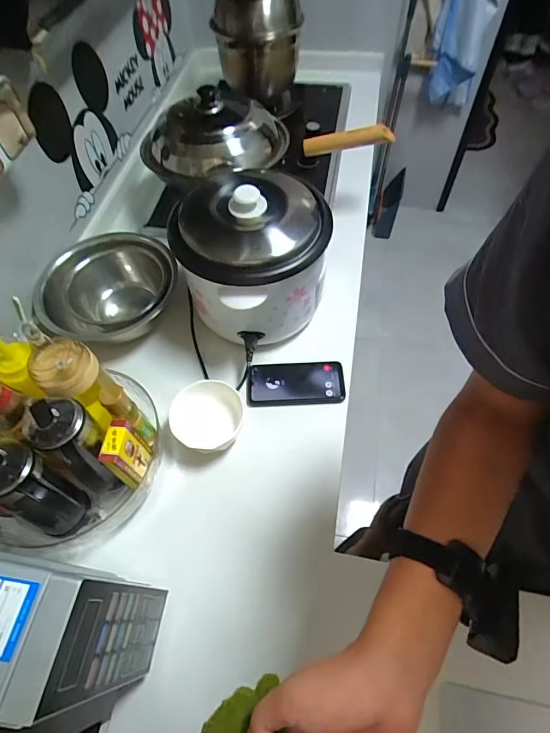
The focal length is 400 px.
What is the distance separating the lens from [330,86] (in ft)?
4.187

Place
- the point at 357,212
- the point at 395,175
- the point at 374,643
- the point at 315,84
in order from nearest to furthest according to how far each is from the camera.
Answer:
the point at 374,643, the point at 357,212, the point at 315,84, the point at 395,175

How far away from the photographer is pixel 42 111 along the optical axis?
0.674m

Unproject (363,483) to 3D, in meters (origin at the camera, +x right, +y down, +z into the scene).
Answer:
(0.337, 0.446, 1.539)

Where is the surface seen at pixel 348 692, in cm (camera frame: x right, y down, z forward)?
(5.0, 22.2, 27.4)

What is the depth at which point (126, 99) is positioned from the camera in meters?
0.939

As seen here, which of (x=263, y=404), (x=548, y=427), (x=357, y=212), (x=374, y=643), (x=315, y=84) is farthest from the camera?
(x=315, y=84)

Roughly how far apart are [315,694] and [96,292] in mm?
715

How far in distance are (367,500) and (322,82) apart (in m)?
1.436

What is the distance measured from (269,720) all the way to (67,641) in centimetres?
16.1

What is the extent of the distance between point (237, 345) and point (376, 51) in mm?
1207

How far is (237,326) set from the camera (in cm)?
68.7

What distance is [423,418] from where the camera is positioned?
1627 mm

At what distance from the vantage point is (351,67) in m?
1.285

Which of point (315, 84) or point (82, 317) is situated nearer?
point (82, 317)

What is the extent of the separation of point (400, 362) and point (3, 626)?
1.593m

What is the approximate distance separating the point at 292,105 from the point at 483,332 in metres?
1.207

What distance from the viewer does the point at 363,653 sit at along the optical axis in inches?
11.36

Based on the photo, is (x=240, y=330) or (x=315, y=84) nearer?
(x=240, y=330)

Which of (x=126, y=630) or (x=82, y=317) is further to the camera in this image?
(x=82, y=317)

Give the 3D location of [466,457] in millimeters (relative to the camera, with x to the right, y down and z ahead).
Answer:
(171, 82, 361)

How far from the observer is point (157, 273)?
0.797m

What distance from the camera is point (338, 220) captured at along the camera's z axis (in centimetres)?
100.7
